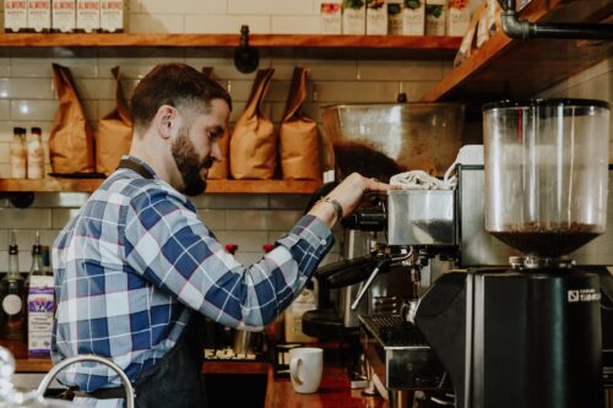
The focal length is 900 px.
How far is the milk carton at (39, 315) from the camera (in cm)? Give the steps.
Edge pixels: (40, 275), (40, 356)
True span ≈ 29.9 cm
Apparent span = 356 - 275 = 81 px
Distance from the camera = focal length * true span / apparent span = 900 * 29.9 / 81 = 332.2 cm
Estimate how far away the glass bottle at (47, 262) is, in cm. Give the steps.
Edge pixels: (46, 245), (48, 275)
True span ≈ 11.8 cm
Apparent span = sqrt((48 - 46)^2 + (275 - 245)^2) = 30 px
Distance from the camera = focal length * true span / apparent span = 900 * 11.8 / 30 = 354.0 cm
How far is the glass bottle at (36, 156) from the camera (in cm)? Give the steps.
Edge pixels: (35, 127), (35, 179)
True span ≈ 21.1 cm
Apparent span = 179 - 127 = 52 px
Distance from the camera = focal length * true span / apparent span = 900 * 21.1 / 52 = 365.2 cm
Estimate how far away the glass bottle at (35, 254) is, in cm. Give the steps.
Edge pixels: (36, 230), (27, 285)
True span ≈ 22.0 cm
Apparent span = sqrt((36 - 27)^2 + (285 - 230)^2) = 56 px
Distance from the camera = focal length * true span / apparent span = 900 * 22.0 / 56 = 353.6 cm
